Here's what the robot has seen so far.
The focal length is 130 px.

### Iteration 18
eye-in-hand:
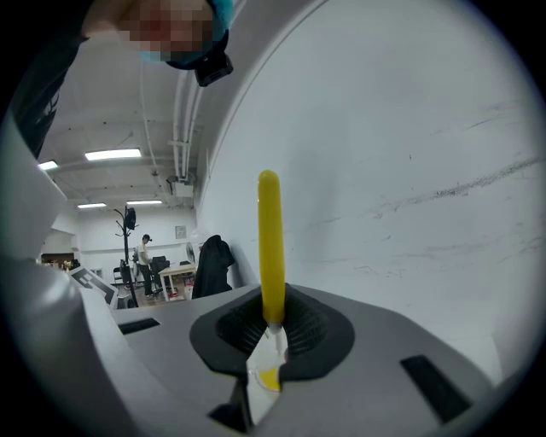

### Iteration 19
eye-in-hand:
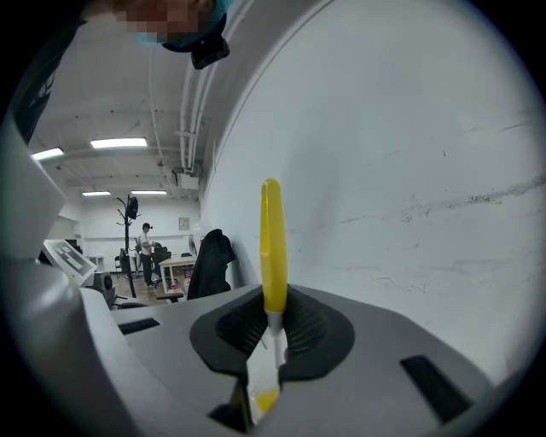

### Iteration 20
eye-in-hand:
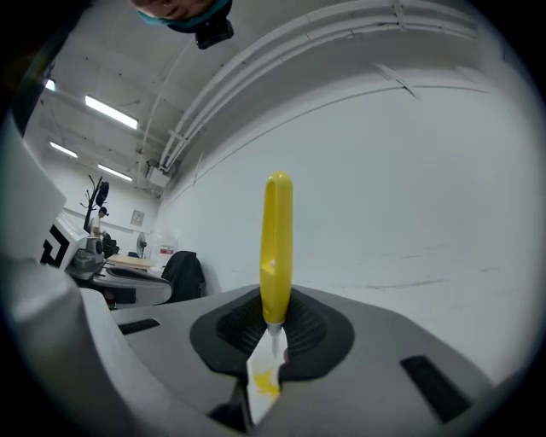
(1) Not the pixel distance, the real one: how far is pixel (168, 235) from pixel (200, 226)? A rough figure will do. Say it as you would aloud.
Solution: Eighty centimetres
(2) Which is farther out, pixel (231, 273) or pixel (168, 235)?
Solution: Pixel (168, 235)
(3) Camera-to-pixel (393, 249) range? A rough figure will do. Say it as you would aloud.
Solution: Thirty-seven centimetres
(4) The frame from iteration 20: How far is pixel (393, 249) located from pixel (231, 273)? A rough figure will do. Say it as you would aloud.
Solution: Eighty-eight centimetres
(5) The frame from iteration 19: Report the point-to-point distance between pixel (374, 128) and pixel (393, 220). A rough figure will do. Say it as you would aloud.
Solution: Twenty-one centimetres
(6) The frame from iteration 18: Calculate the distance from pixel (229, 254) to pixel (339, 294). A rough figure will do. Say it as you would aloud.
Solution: Eighty-two centimetres
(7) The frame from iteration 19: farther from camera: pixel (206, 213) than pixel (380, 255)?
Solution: Yes
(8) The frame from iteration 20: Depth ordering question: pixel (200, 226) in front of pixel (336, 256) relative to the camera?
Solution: No
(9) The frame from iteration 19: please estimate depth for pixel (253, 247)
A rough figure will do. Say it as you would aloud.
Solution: Seventy-two centimetres
